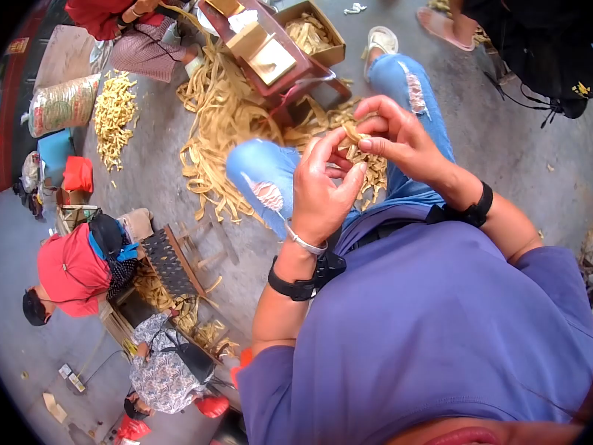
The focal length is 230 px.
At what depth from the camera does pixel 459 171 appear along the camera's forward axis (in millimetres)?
215

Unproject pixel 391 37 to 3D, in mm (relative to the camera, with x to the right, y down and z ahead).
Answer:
(336, -673, 568)

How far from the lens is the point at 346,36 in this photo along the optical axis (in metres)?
0.651

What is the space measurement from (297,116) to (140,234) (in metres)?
1.060

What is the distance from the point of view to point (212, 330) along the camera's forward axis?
1423 millimetres

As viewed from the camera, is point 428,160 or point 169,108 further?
point 169,108

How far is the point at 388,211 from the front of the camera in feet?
1.235

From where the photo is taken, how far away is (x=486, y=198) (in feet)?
0.692

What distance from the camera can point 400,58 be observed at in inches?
11.05

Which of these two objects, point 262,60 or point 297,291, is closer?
point 297,291

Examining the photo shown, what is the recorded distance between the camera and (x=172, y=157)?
1.041m

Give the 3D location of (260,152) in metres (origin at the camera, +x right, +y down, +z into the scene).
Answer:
(-0.067, -0.128, 0.405)

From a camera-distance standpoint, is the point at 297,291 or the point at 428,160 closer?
the point at 428,160

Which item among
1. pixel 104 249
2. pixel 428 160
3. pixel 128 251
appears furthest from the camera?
pixel 128 251

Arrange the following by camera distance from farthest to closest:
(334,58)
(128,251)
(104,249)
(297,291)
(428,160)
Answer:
(128,251) → (104,249) → (334,58) → (297,291) → (428,160)

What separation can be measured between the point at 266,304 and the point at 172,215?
3.637 ft

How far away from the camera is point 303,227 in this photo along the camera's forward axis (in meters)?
0.249

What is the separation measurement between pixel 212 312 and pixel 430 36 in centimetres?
192.1

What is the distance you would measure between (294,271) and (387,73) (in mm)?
355

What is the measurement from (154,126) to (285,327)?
1284 millimetres

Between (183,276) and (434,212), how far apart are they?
0.921 meters

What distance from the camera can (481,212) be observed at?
8.59 inches

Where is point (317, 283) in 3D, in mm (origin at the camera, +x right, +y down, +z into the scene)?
(29, 83, 304)
